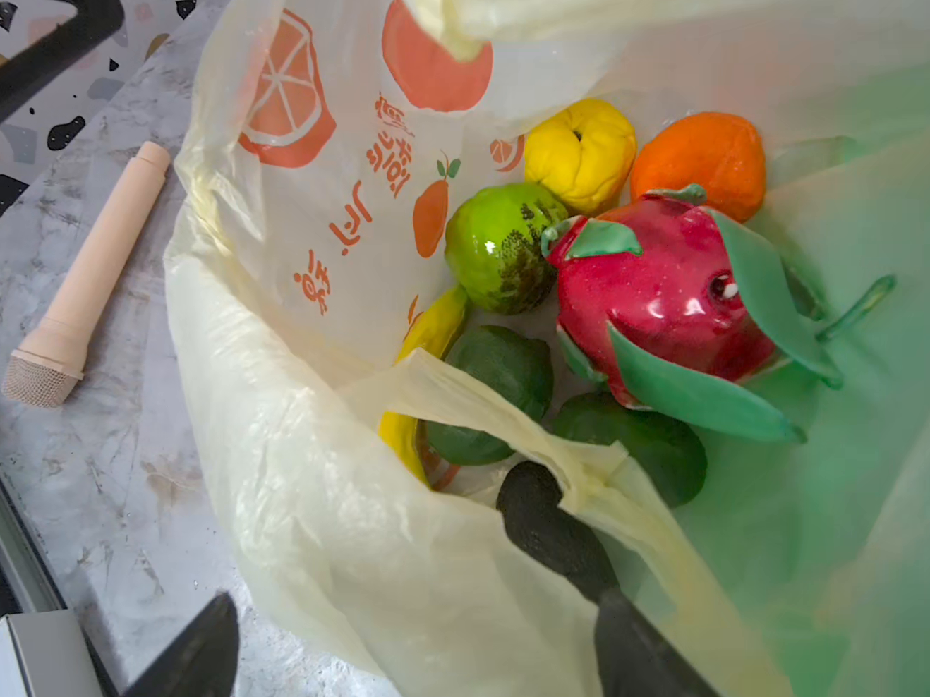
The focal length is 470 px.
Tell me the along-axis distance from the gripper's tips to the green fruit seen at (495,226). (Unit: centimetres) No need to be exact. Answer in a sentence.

Moving straight along its axis, the tool tip reaches the level of the green fruit seen at (495,226) after 20 centimetres.

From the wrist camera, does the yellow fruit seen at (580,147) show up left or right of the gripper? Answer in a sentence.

The lateral correction needed for the yellow fruit seen at (580,147) is to the right.

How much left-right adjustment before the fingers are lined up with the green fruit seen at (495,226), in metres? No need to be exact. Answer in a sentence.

Lining my fingers up with the green fruit seen at (495,226) takes a sideways move of 0.05 metres right.

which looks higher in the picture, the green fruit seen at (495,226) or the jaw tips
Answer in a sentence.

The green fruit seen at (495,226) is higher in the picture.

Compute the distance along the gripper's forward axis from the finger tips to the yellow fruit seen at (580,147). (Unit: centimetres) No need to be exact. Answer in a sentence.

Ignoring sideways offset, the yellow fruit seen at (580,147) is ahead of the fingertips along the gripper's pointing direction by 24 centimetres.

